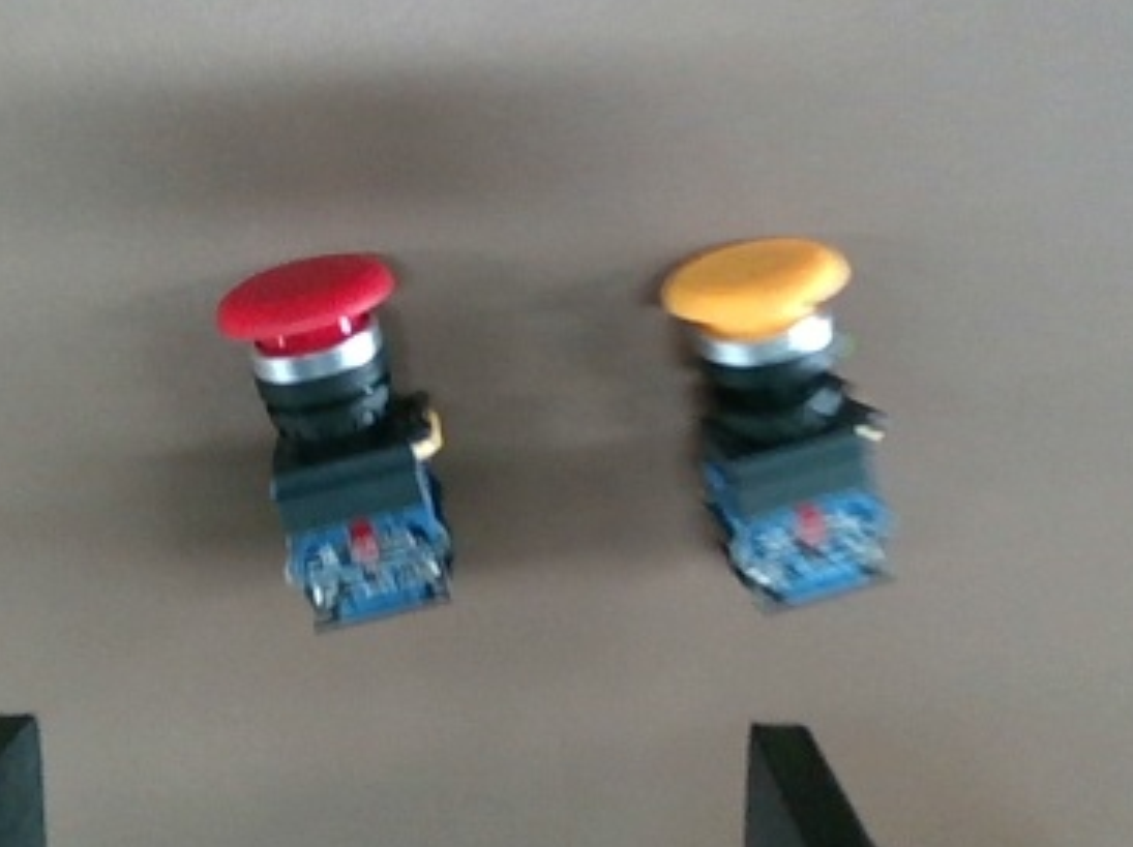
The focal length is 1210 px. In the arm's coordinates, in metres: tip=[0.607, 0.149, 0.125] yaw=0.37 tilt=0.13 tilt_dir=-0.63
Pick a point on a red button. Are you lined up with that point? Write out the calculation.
Red button: at (330, 439)
Going straight down, the gripper lands at: (398, 487)
Error right in the picture: about -0.015 m
Error up in the picture: about 0.010 m
Picture right, in the arm's axes = (cos(yaw), sin(yaw)) = (cos(0.37), sin(0.37)) = (0.932, 0.362)
Picture up, in the arm's axes = (-sin(yaw), cos(yaw)) = (-0.362, 0.932)
Move = error right * picture right + error up * picture up = -0.015 * (0.932, 0.362) + 0.010 * (-0.362, 0.932) = (-0.018, 0.004) m
Target = tip + move = (0.607, 0.149) + (-0.018, 0.004) = (0.589, 0.153) m
Distance to move = sqrt((-0.018)^2 + 0.004^2) = 0.018 m
Lined up (within 0.02 m)? 0.018 < 0.02, so yes
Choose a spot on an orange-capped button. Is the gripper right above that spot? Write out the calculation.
Orange-capped button: at (783, 423)
Going straight down, the gripper lands at: (398, 487)
Error right in the picture: about 0.086 m
Error up in the picture: about 0.011 m
Picture right, in the arm's axes = (cos(yaw), sin(yaw)) = (cos(0.37), sin(0.37)) = (0.932, 0.362)
Picture up, in the arm's axes = (-sin(yaw), cos(yaw)) = (-0.362, 0.932)
Move = error right * picture right + error up * picture up = 0.086 * (0.932, 0.362) + 0.011 * (-0.362, 0.932) = (0.076, 0.041) m
Target = tip + move = (0.607, 0.149) + (0.076, 0.041) = (0.683, 0.190) m
Distance to move = sqrt(0.076^2 + 0.041^2) = 0.086 m
Lined up (within 0.02 m)? 0.086 >= 0.02, so no
